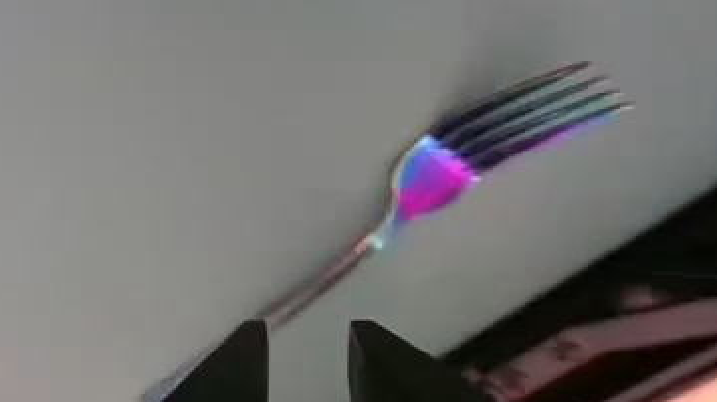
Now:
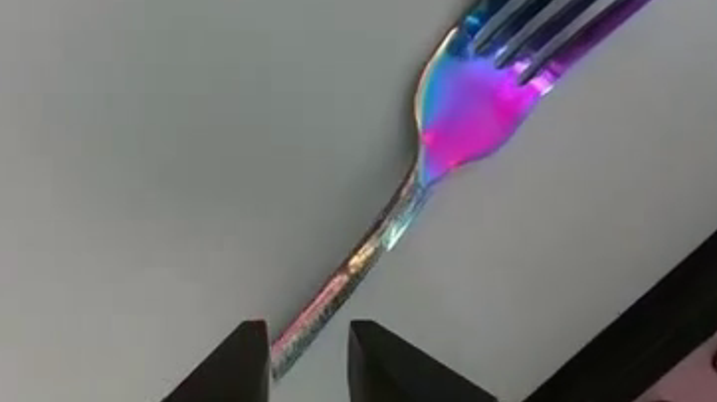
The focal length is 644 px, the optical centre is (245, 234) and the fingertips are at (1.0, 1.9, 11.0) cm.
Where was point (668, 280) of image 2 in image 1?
[538, 297]
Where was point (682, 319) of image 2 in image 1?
[539, 324]
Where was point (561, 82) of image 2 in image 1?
[485, 176]
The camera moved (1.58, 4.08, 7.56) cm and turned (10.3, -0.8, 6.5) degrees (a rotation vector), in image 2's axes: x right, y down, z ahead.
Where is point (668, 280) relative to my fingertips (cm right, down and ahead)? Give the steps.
Same point in image 1: (538, 297)
Lens distortion: small
With the camera's turn undone = (538, 297) rotated by (-10.3, 0.8, -6.5) degrees = (570, 382)
Disparity in y = 382 - 280 = 102 px
Pixels from centre = 382 - 234 = 148 px
Depth = (focal length · move down - pixels from centre · move ahead) / disparity = (644 · 4.08 - 148 · 7.56) / 102 = (2627.52 - 1118.88) / 102 = 1508.64 / 102 = 14.8 cm
Right of the camera = (x - centre x) · depth / focal length = (668 - 245) · 14.8 / 644 = 9.7 cm
Down from the camera = (y - centre y) · depth / focal length = (280 - 234) · 14.8 / 644 = 1.1 cm
From the fingertips = (right, down, depth) - fingertips = (9.7, 1.1, 14.8) - (1.0, 1.9, 11.0) = (8.7, -0.8, 3.8) cm
Between the fingers? no
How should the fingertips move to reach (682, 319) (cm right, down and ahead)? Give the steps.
Same point in image 1: (539, 324)
Lens distortion: small
With the camera's turn undone = (539, 324) rotated by (-10.3, 0.8, -6.5) degrees = (577, 410)
Disparity in x = 577 - 682 = -105 px
Pixels from centre = 577 - 245 = 332 px
Depth = (focal length · move right - pixels from centre · move ahead) / disparity = (644 · 1.58 - 332 · 7.56) / (-105) = (1017.52 - 2509.92) / (-105) = -1492.4 / (-105) = 14.2 cm
Right of the camera ≈ 9.8 cm
Down from the camera ≈ 1.9 cm
From the fingertips = (right, down, depth) - fingertips = (9.8, 1.9, 14.2) - (1.0, 1.9, 11.0) = (8.8, 0.0, 3.2) cm
Between the fingers? no
